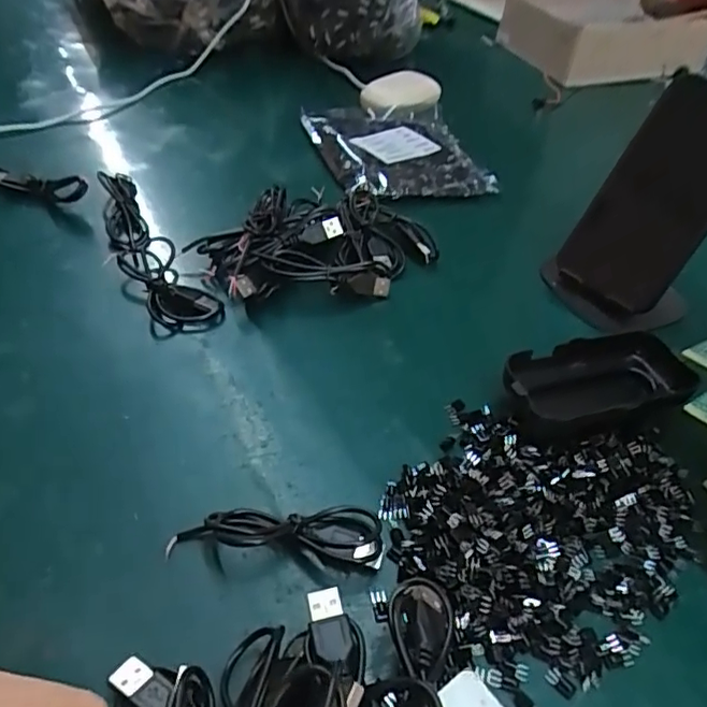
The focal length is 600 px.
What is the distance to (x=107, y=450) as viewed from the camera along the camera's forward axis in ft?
0.996

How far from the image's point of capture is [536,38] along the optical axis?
786 mm

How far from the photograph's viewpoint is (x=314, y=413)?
13.08 inches

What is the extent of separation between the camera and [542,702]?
24.0 cm

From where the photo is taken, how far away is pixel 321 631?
0.216m

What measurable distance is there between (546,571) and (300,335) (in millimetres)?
198

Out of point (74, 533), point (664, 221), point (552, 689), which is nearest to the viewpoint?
point (552, 689)

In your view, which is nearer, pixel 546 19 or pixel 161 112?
pixel 161 112

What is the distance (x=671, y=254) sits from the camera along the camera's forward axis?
39.6 cm

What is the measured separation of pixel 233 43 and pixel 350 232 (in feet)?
1.355

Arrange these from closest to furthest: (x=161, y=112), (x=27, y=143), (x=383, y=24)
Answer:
(x=27, y=143) → (x=161, y=112) → (x=383, y=24)

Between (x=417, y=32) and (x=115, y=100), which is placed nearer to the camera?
(x=115, y=100)

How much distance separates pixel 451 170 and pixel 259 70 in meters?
0.344

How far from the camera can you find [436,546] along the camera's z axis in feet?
0.904

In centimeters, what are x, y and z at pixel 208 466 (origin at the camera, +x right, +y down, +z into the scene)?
(-7.3, 5.7, 30.4)

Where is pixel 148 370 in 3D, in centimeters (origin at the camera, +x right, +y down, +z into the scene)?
(-11.8, 1.0, 34.8)

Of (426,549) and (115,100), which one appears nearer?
(426,549)

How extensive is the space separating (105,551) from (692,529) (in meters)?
0.280

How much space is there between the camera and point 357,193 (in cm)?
47.7

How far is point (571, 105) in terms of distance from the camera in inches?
28.16

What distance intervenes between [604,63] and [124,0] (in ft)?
1.826

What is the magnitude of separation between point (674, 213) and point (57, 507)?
399 mm

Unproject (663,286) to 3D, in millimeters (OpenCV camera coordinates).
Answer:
(207, -45, 403)
